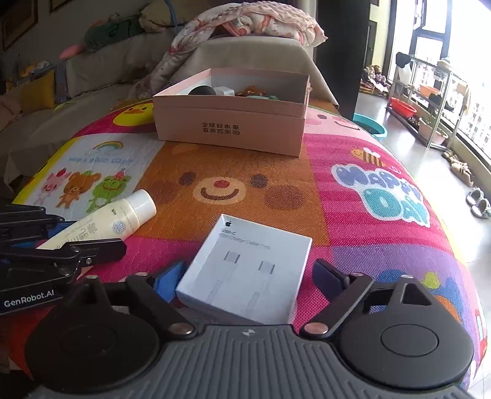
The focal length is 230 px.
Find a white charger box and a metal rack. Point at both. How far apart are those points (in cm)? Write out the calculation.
White charger box: pixel (246, 272), depth: about 11.8 cm
Metal rack: pixel (416, 93), depth: about 163.4 cm
Offset across the image: about 207.9 cm
Depth offset = 163.4 - 11.8 = 151.6 cm
Distance = sqrt(offset across the image^2 + depth offset^2) = sqrt(207.9^2 + 151.6^2) = 257.3 cm
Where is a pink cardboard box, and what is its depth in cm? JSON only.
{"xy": [227, 121], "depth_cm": 26.2}
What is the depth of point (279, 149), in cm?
27.2
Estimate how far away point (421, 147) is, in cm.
156.6
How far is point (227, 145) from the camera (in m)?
0.287
